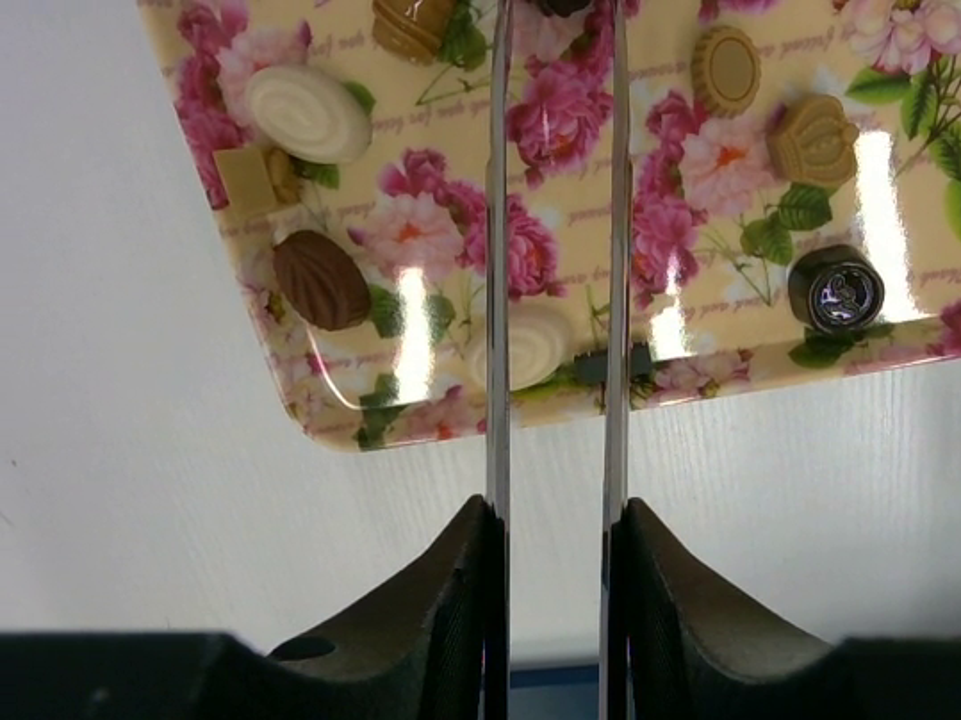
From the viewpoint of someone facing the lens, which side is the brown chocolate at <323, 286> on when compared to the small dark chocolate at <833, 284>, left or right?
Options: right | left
right
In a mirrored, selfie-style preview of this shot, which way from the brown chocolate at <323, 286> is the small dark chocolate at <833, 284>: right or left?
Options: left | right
left
